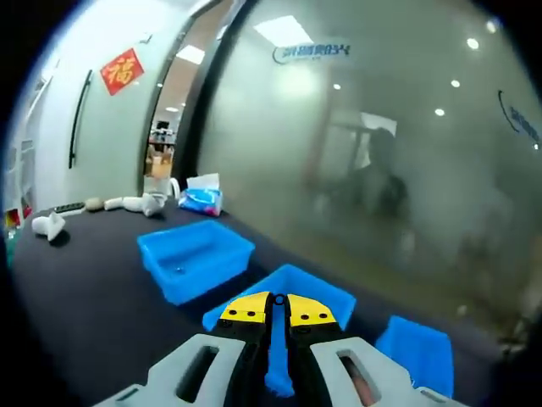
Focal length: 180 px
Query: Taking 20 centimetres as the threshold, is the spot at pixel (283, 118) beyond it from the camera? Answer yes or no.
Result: yes
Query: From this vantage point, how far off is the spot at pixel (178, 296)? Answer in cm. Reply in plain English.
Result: Estimated at 18.1 centimetres.
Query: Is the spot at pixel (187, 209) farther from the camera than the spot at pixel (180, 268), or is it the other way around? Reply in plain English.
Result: The spot at pixel (187, 209) is further away.
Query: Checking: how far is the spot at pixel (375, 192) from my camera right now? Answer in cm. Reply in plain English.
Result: Maybe 31.9 centimetres.
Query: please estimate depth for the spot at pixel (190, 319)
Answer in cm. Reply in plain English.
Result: The camera is 17.4 centimetres from the spot at pixel (190, 319).
